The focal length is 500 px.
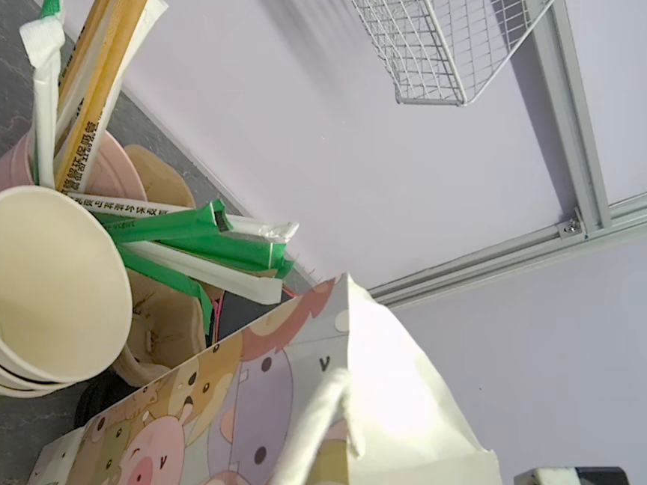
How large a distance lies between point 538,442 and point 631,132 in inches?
14.83

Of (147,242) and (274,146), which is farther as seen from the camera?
(274,146)

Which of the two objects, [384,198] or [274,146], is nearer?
[274,146]

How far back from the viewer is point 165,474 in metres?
0.185

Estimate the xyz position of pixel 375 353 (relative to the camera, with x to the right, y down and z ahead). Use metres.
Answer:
(0.017, 0.037, 0.185)

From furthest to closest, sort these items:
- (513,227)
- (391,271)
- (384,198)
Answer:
(391,271)
(513,227)
(384,198)

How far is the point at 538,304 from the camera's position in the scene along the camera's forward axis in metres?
0.832

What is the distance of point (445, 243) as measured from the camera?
874 millimetres

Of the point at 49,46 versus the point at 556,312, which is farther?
the point at 556,312

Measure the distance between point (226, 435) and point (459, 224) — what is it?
27.95 inches

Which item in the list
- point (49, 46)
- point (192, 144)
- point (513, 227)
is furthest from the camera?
point (513, 227)

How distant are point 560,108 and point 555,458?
1.321 ft

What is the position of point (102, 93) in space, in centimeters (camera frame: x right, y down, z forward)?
(-11.7, -7.4, 25.8)

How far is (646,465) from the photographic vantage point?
2.210 ft

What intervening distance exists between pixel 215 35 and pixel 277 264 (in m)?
0.379

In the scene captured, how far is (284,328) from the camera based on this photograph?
0.628 ft

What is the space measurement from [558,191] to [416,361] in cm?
67.1

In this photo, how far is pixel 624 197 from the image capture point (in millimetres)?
823

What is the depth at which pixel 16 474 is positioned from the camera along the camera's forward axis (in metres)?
0.286

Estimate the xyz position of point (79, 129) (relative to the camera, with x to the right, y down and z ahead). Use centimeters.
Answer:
(-13.3, -5.9, 26.4)

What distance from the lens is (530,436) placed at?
0.734 meters

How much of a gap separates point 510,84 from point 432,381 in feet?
1.766

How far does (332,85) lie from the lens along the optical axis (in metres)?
0.639
